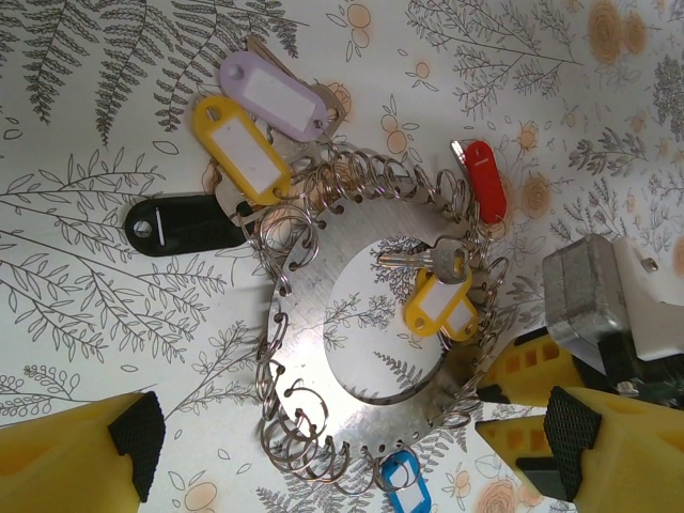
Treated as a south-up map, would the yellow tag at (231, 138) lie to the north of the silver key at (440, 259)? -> no
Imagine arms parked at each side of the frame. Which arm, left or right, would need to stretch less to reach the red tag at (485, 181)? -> right
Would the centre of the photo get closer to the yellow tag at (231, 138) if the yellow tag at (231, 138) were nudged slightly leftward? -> no
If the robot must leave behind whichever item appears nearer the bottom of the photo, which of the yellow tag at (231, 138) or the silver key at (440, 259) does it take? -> the yellow tag
